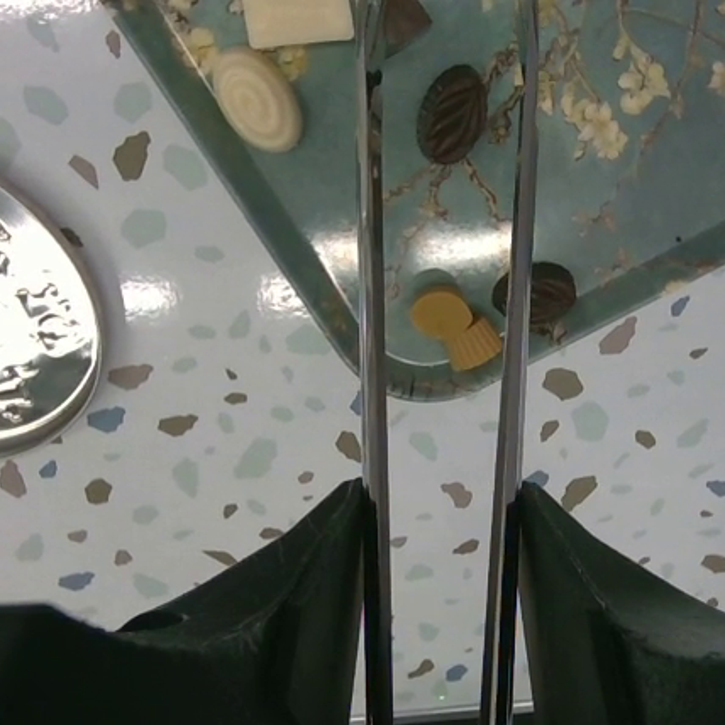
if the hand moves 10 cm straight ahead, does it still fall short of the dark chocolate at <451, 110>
Yep
